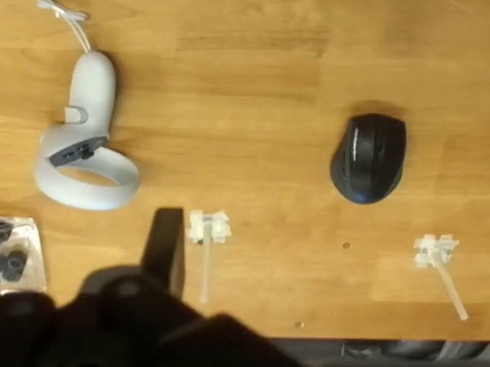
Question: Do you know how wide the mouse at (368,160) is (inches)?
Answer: It measures about 2.6 inches.

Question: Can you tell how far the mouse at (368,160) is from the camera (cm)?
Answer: That's 56.6 centimetres.

